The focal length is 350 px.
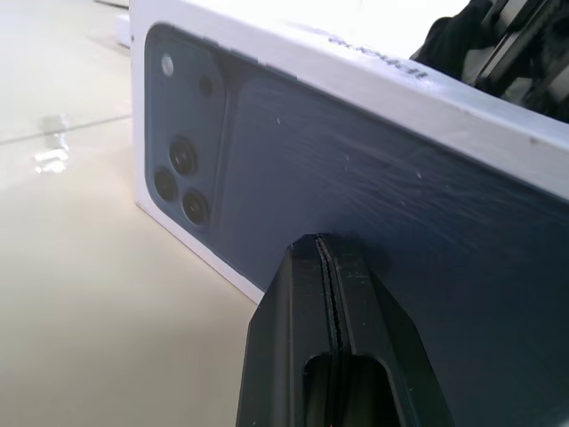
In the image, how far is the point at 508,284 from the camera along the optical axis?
0.08 meters

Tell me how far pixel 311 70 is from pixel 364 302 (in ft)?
0.19

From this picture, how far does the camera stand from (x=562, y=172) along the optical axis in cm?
6.7

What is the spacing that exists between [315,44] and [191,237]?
0.09 meters

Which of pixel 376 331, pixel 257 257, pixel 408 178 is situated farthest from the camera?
pixel 257 257

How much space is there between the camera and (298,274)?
0.237ft

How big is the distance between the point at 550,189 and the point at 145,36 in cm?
12.4

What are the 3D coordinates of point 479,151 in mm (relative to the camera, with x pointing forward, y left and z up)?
(73, -41, 13)

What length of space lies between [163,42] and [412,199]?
92 millimetres

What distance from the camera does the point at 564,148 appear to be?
0.07 metres

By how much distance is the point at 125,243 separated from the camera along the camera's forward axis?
15.3cm

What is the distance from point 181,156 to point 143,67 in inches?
1.33

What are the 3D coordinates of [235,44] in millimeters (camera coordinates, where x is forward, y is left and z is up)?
(97, 14, 48)

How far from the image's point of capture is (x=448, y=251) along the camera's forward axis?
8.3 centimetres

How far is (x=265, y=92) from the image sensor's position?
9.7cm

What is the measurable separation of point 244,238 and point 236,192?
0.057ft

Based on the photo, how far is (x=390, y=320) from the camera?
0.210 feet

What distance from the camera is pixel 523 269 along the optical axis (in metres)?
0.08

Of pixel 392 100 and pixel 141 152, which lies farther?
pixel 141 152

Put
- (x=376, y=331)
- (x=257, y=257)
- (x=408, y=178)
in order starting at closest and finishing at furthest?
(x=376, y=331), (x=408, y=178), (x=257, y=257)

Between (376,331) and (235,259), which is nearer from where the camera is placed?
(376,331)

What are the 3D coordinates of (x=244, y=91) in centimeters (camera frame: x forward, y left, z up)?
(10.1, 1.2, 3.6)

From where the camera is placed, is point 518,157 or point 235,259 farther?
point 235,259
